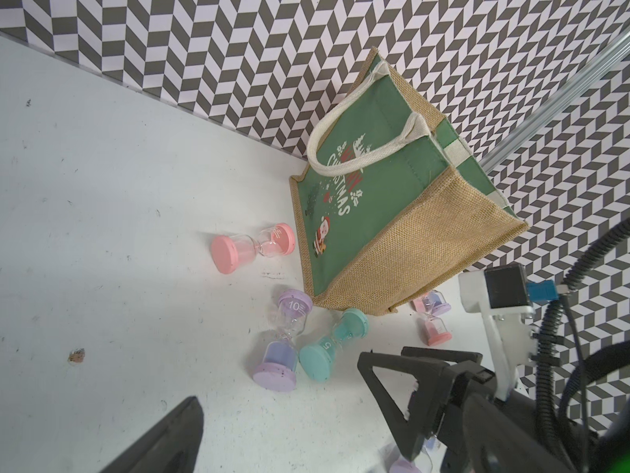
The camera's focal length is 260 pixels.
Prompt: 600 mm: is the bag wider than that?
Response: No

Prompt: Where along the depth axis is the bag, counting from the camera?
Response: 269 mm

